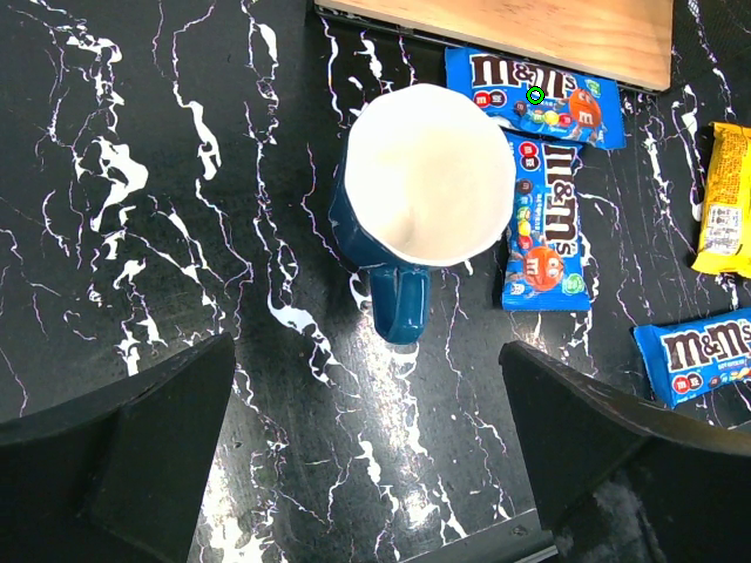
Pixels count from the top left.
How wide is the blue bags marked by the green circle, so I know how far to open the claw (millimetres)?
51
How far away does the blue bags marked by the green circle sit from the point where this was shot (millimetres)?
326
